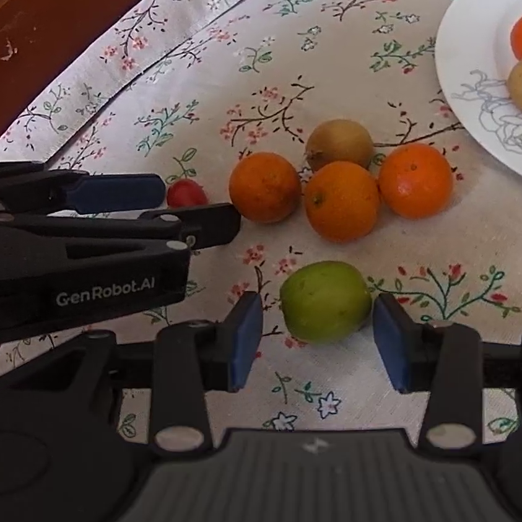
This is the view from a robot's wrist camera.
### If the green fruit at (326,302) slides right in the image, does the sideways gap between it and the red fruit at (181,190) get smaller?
No.

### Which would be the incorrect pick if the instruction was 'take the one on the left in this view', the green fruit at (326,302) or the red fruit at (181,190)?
The green fruit.

